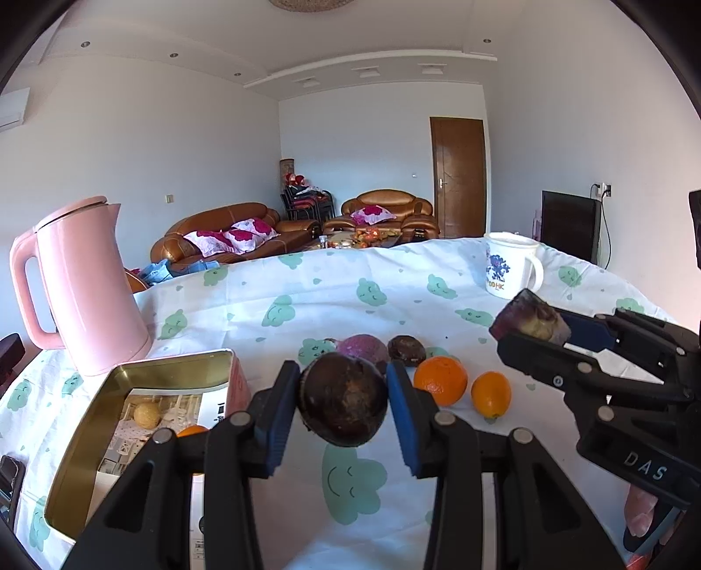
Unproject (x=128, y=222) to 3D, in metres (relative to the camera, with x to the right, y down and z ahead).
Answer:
(-2.029, -0.736, 1.853)

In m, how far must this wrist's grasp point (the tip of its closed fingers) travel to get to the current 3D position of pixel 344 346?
0.100

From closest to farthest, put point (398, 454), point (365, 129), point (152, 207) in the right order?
point (398, 454) → point (152, 207) → point (365, 129)

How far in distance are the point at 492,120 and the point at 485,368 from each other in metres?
4.405

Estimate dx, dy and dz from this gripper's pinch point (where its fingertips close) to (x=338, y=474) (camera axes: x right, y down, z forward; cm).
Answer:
(-0.3, 8.5, 2.6)

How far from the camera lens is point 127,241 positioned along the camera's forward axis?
1880mm

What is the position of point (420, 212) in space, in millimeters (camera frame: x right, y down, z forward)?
(1120, -1259, 3604)

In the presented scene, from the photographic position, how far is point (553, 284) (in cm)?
37.6

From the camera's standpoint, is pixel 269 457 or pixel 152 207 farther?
pixel 152 207

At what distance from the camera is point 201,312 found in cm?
37.6

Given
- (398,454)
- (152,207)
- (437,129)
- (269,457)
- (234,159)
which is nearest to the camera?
(269,457)

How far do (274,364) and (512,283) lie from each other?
372 mm

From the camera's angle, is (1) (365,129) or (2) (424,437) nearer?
(2) (424,437)

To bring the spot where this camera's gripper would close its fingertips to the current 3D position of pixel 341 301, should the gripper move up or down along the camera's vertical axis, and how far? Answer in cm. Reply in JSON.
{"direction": "up", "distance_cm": 3.2}

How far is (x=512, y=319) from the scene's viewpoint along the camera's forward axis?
0.114 m

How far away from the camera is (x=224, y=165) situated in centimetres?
299.4

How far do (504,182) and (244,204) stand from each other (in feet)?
11.824

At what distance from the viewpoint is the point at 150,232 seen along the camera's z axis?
2.131 m

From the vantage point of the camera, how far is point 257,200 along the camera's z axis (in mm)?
3784

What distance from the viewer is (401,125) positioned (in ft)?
11.738

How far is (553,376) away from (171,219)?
3.132m

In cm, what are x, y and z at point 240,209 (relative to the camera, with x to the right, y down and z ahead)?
(-130.9, -115.8, 311.9)

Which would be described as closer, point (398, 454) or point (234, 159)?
point (398, 454)

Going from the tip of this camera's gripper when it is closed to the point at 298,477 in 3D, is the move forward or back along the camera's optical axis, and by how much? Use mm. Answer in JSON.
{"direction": "forward", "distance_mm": 24}

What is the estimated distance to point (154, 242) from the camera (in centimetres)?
218.5

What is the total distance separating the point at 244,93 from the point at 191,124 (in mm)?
1313

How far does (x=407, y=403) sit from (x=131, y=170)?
9.682ft
